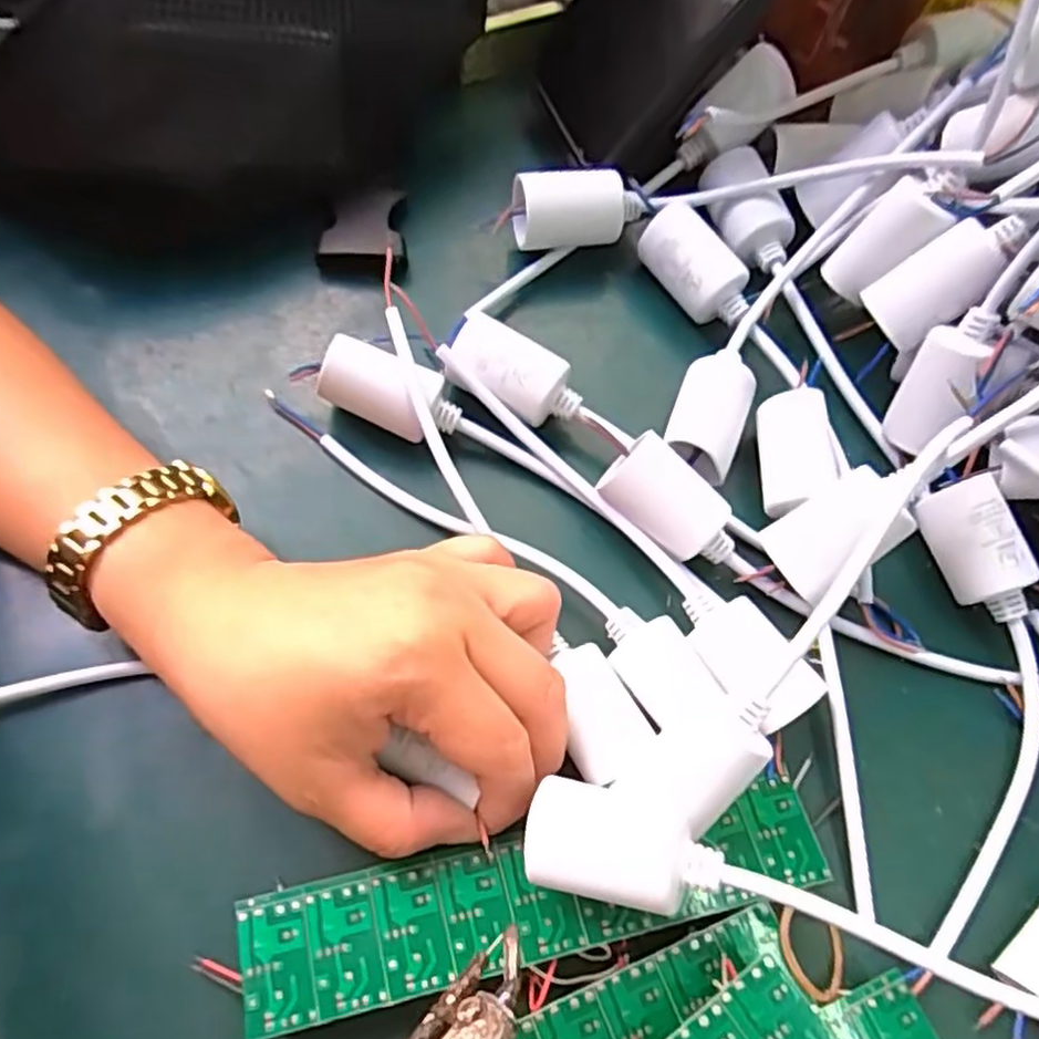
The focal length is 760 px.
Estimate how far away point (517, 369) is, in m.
0.288
